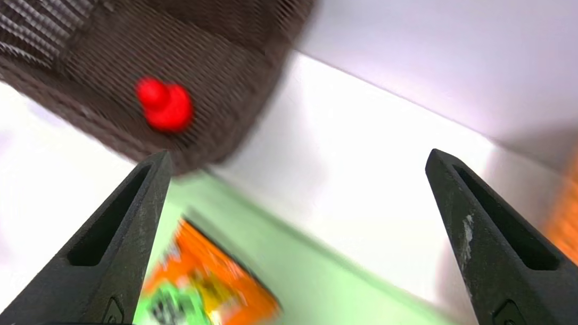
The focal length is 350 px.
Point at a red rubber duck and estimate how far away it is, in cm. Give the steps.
Location: (164, 98)
Opposite edges: (139, 101), (193, 113)
Size in pixels = √((193 − 139)² + (113 − 101)²) = 55 px
True size ≈ 5.1 cm
Depth = focal length × true size / size in pixels = 350 × 5.1 / 55 = 32.5 cm
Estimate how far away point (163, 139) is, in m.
0.325
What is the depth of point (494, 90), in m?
0.268
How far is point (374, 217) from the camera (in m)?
0.305
